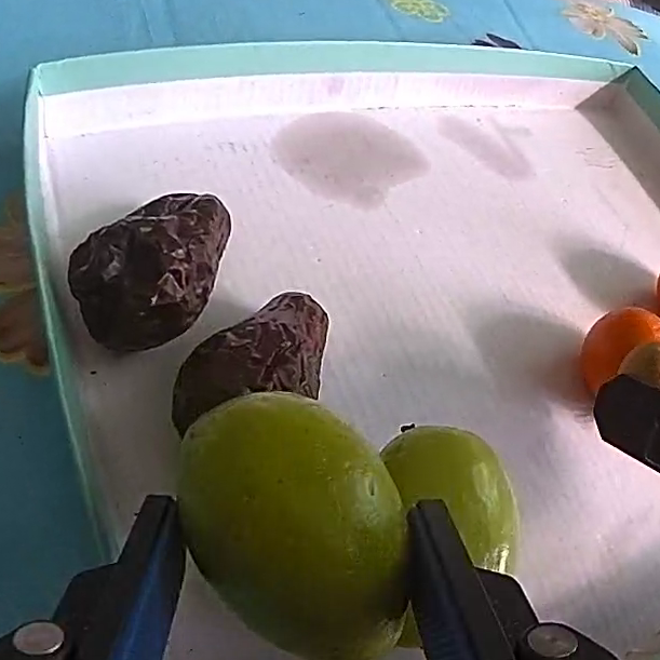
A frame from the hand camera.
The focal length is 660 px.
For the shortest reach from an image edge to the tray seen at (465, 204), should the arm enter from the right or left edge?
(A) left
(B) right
B
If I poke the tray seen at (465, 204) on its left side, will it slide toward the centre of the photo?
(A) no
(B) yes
A
